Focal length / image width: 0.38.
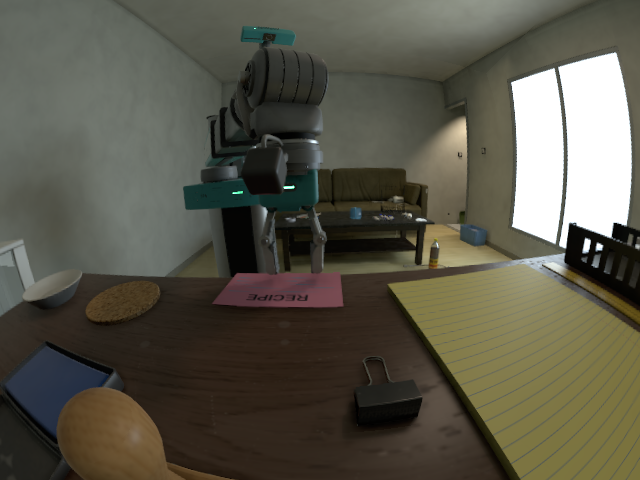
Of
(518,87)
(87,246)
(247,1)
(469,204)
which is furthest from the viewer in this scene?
(469,204)

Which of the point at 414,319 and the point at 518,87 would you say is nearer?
the point at 414,319

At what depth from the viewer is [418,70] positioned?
2957 millimetres

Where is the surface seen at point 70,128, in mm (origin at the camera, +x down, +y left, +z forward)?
(-691, 1547, 840)

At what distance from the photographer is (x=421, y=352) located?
15.0 centimetres

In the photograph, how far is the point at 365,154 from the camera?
364.5 cm

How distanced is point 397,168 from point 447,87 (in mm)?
1748

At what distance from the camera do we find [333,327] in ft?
0.617

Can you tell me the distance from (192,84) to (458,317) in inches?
134.95

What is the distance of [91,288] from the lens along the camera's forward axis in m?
0.237

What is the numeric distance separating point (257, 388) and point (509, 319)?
0.649ft

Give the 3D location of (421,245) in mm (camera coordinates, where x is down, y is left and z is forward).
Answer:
(53, -986, 2253)

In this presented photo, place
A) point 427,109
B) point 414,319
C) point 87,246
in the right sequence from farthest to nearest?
point 427,109 → point 87,246 → point 414,319

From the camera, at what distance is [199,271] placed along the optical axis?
7.695 ft

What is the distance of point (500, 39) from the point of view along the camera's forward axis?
153.7cm

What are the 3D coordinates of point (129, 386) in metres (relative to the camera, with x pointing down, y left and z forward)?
(0.098, 0.128, 0.109)

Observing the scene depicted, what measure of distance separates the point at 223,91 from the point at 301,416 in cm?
436.2

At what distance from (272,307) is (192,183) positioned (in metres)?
2.959

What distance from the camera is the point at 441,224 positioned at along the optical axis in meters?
3.961

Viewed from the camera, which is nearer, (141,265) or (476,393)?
(476,393)

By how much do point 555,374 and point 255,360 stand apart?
0.204m

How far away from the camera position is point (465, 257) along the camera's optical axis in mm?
2415
